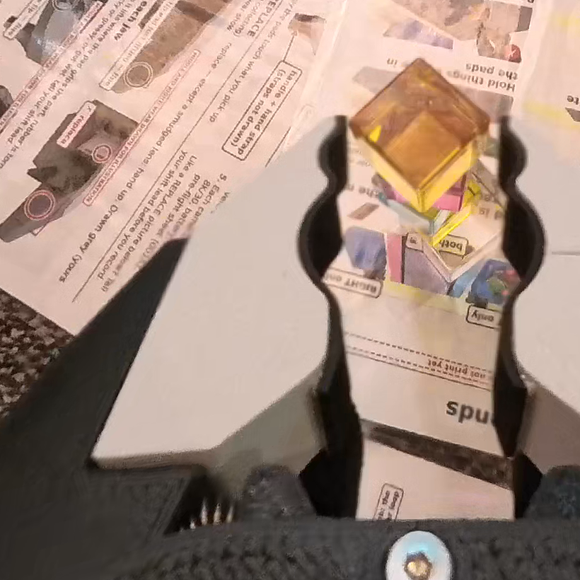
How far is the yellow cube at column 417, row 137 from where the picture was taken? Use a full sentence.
Judging by eye, the yellow cube at column 417, row 137 is 5 inches from the camera.

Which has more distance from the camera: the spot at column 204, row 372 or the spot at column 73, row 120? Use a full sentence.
Measured from the camera, the farther of the spot at column 73, row 120 and the spot at column 204, row 372 is the spot at column 73, row 120.

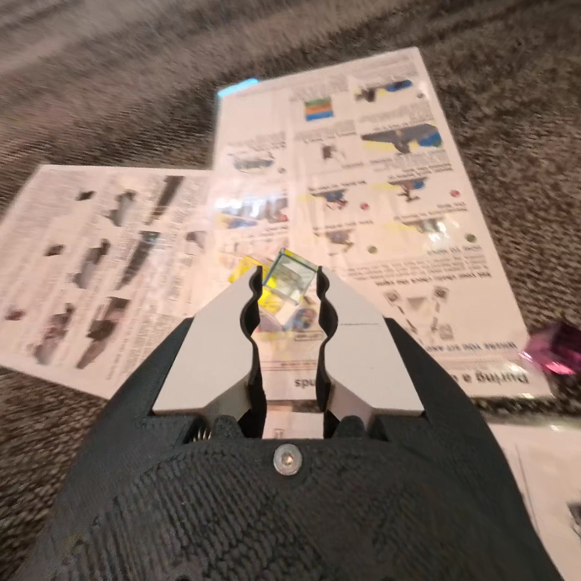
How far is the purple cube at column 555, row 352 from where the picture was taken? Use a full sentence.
Judging by eye, the purple cube at column 555, row 352 is 6 inches from the camera.

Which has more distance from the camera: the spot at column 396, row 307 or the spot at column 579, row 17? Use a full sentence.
Measured from the camera, the farther of the spot at column 579, row 17 and the spot at column 396, row 307 is the spot at column 579, row 17.

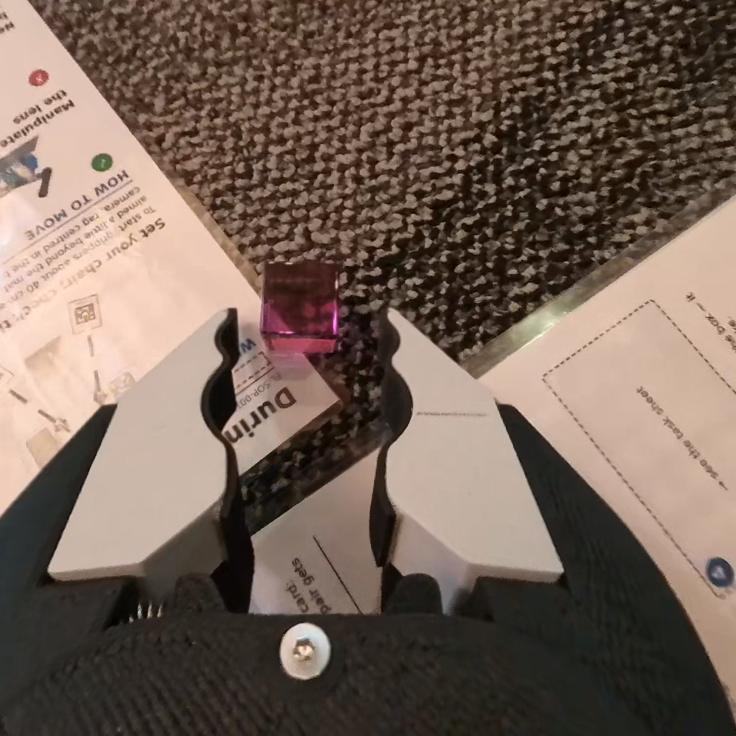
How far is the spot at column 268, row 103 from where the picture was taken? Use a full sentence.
Judging by eye, the spot at column 268, row 103 is 7 inches from the camera.

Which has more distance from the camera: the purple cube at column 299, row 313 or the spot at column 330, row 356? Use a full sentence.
Measured from the camera, the farther of the spot at column 330, row 356 and the purple cube at column 299, row 313 is the spot at column 330, row 356.

